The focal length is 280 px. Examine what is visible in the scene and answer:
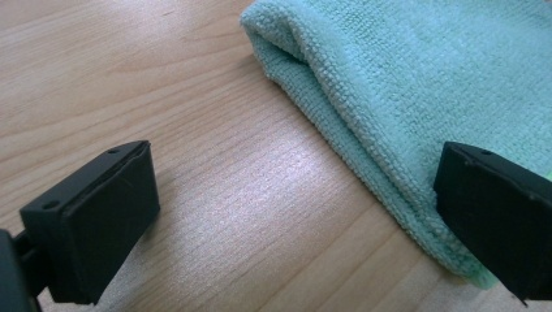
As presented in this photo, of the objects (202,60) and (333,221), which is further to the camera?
(202,60)

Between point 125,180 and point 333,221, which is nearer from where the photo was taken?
point 125,180

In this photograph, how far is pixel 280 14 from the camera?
93mm

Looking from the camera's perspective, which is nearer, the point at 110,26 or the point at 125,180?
the point at 125,180

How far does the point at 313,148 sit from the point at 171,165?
2.07 inches

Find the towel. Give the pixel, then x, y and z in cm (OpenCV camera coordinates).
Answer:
(417, 83), at (5.1, -2.6, 10.2)

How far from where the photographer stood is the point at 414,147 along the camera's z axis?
0.093 m

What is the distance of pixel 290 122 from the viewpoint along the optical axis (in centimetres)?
11.2

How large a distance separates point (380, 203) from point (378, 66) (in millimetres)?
49

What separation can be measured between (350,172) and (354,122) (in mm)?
21

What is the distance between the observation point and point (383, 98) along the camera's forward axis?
9.8cm

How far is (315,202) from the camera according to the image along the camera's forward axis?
0.326 ft

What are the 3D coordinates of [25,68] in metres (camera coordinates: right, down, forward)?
(-0.102, -0.036, 0.115)

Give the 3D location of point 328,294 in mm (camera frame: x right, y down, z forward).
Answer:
(16, 43, 88)

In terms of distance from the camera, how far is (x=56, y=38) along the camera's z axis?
0.122 m

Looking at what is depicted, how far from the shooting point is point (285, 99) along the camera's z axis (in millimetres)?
114

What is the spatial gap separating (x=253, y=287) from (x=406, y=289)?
0.161 feet

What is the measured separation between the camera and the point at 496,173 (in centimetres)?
6.6
